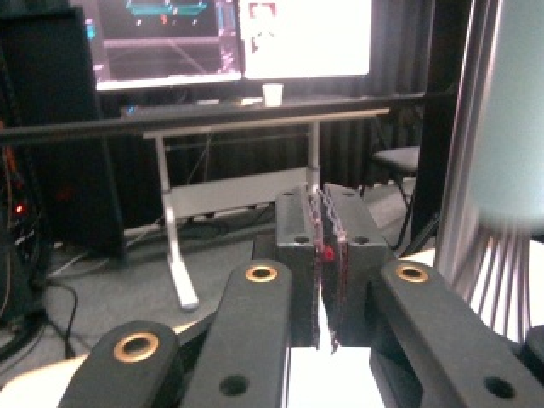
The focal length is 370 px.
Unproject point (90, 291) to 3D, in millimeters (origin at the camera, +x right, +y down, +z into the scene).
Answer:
(-790, 383, 1625)

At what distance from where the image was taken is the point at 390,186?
264.7 cm

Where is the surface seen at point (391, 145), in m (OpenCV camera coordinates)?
(0.798, -0.390, 2.434)

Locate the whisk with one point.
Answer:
(543, 111)

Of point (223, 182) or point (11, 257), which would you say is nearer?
point (11, 257)

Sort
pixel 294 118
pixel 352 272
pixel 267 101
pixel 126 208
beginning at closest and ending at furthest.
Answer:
pixel 352 272, pixel 294 118, pixel 267 101, pixel 126 208

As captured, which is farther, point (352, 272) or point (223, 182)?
point (223, 182)

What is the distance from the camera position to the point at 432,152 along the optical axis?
150.4 centimetres

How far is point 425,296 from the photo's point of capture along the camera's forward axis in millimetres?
65

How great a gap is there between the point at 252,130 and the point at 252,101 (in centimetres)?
39.5

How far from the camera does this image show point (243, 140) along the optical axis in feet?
6.237

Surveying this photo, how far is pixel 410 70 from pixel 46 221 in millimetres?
2260

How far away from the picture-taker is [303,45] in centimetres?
159.0

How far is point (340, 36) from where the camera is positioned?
1.634 m

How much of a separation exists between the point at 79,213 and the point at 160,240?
0.479 meters

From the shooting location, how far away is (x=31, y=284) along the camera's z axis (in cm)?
139.5

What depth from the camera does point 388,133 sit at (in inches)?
94.72

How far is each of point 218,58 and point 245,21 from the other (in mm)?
183
